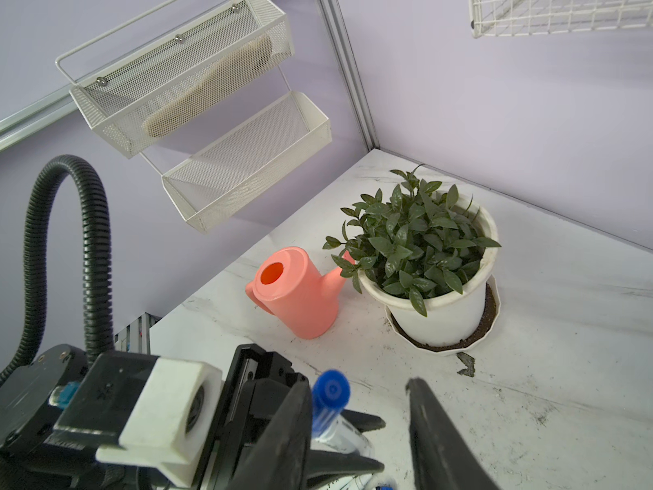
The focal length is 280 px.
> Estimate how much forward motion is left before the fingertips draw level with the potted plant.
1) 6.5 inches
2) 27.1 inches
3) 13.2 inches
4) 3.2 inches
1)
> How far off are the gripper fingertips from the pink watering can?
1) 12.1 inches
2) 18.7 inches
1)
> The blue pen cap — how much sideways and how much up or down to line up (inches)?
Left by 0.4 inches, down by 0.7 inches
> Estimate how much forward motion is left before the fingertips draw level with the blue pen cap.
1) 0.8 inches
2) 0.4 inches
2)
